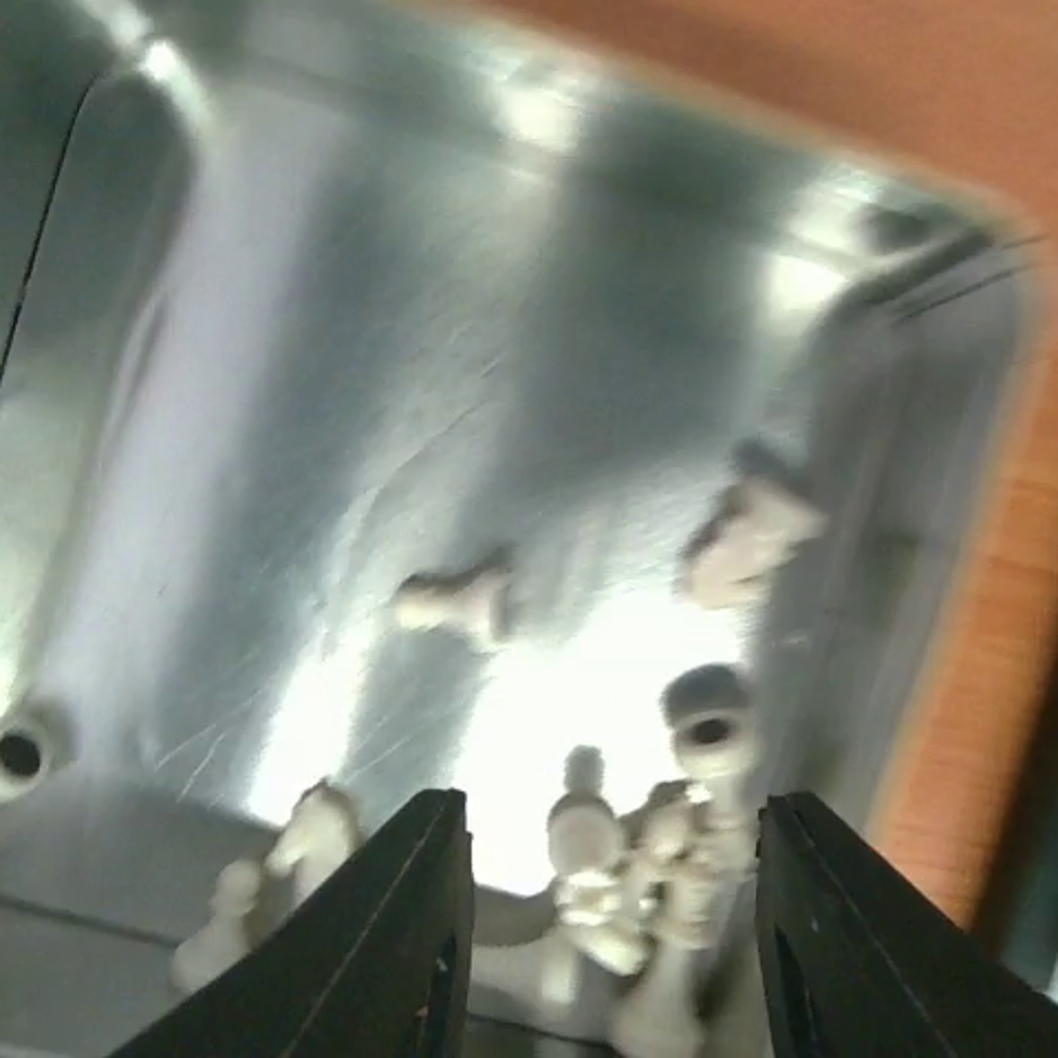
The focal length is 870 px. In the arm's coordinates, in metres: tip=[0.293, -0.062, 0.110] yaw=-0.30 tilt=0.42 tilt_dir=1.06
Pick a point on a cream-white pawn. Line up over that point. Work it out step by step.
Cream-white pawn: pixel (468, 605)
Where the gripper would land: (577, 678)
Error right in the picture ≈ -0.023 m
Error up in the picture ≈ 0.017 m
Picture right, in the arm's axes = (cos(yaw), sin(yaw)) = (cos(-0.30), sin(-0.30)) = (0.955, -0.296)
Picture up, in the arm's axes = (-sin(yaw), cos(yaw)) = (0.296, 0.955)
Move = error right × picture right + error up × picture up = -0.023 × (0.955, -0.296) + 0.017 × (0.296, 0.955) = (-0.017, 0.023) m
Goal = tip + move = (0.293, -0.062) + (-0.017, 0.023) = (0.276, -0.039) m
Length of the move = √((-0.017)² + 0.023²) = 0.029 m
Lined up to begin with (within 0.02 m)? 0.029 ≥ 0.02, so no
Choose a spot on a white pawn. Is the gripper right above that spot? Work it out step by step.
White pawn: pixel (320, 836)
Where the gripper would land: (577, 678)
Error right in the picture ≈ -0.054 m
Error up in the picture ≈ -0.031 m
Picture right, in the arm's axes = (cos(yaw), sin(yaw)) = (cos(-0.30), sin(-0.30)) = (0.955, -0.296)
Picture up, in the arm's axes = (-sin(yaw), cos(yaw)) = (0.296, 0.955)
Move = error right × picture right + error up × picture up = -0.054 × (0.955, -0.296) + (-0.031) × (0.296, 0.955) = (-0.061, -0.014) m
Goal = tip + move = (0.293, -0.062) + (-0.061, -0.014) = (0.232, -0.076) m
Length of the move = √((-0.061)² + (-0.014)²) = 0.063 m
Lined up (within 0.02 m)? 0.063 ≥ 0.02, so no
